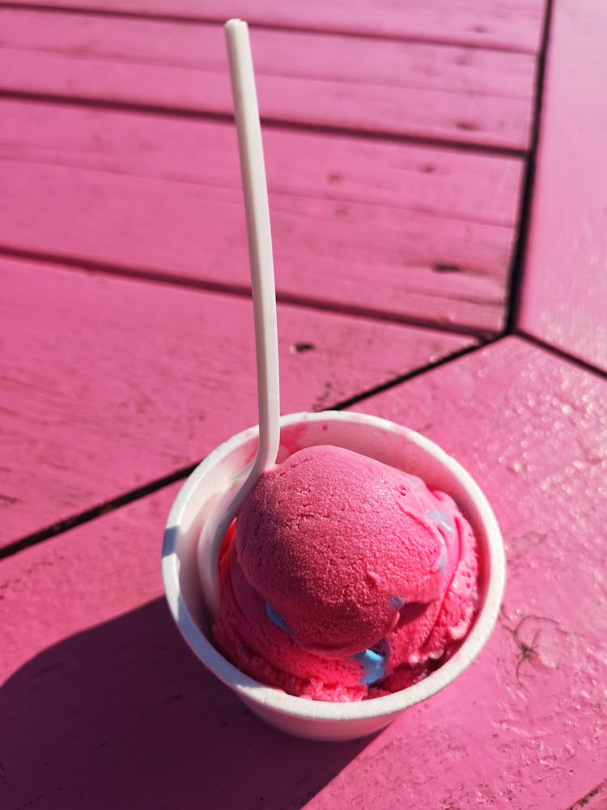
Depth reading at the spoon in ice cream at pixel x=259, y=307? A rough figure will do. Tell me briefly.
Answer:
255 mm or so.
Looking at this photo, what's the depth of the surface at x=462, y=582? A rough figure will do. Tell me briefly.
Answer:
I'd estimate 294 mm.
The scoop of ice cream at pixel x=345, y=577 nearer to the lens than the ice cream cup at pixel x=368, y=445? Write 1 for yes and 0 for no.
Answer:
1
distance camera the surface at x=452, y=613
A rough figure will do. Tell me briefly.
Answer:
About 291 mm.
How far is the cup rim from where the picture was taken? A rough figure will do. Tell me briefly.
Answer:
I'd estimate 265 mm.
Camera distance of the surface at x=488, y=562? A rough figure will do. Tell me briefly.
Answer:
It's about 295 mm away.
